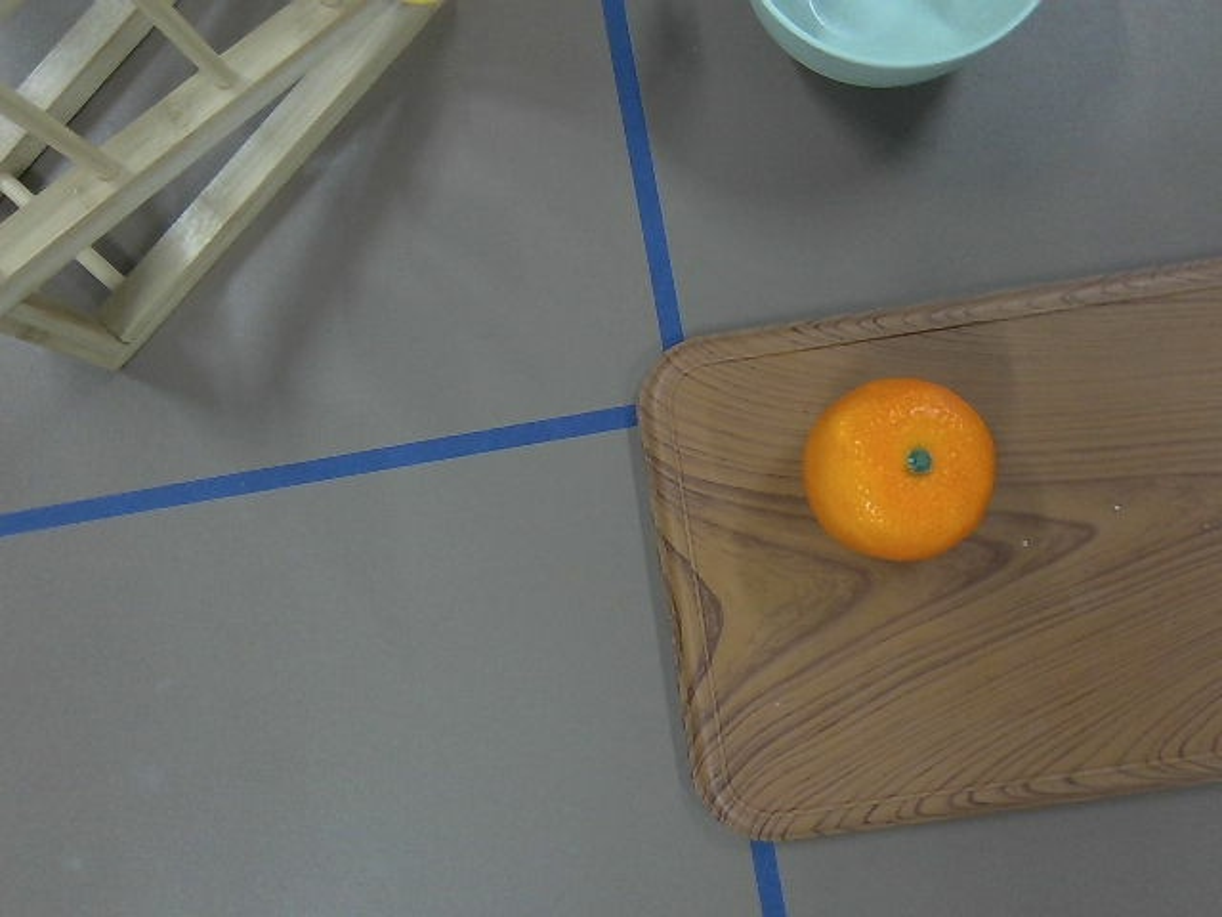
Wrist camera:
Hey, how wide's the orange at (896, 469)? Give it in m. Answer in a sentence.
The real-world width of the orange at (896, 469) is close to 0.071 metres.
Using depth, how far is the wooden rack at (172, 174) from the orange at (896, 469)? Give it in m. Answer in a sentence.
In the real scene, the wooden rack at (172, 174) and the orange at (896, 469) are separated by 0.303 metres, point to point.
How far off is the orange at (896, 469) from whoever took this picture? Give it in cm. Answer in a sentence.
Relative to the camera, the orange at (896, 469) sits at a depth of 32.9 centimetres.
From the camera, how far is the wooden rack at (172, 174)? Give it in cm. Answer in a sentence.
The z-distance from the camera to the wooden rack at (172, 174) is 35.0 centimetres.
